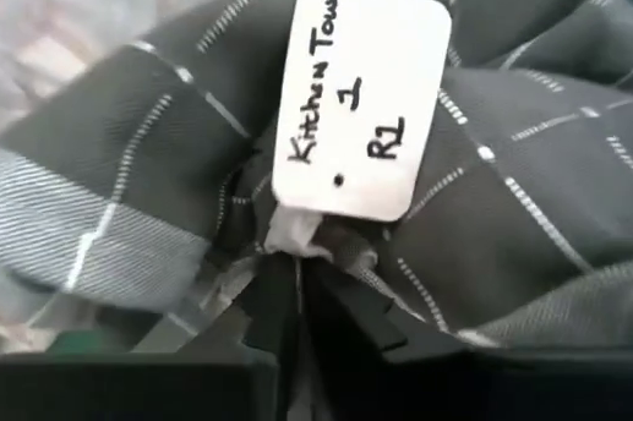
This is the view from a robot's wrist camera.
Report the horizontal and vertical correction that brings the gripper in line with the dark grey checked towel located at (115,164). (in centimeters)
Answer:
left 4.4, then up 3.3
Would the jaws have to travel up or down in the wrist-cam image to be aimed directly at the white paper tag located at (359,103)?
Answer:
up
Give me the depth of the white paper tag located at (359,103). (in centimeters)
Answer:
8.6
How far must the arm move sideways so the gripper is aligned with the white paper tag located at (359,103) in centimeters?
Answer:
right 1.0
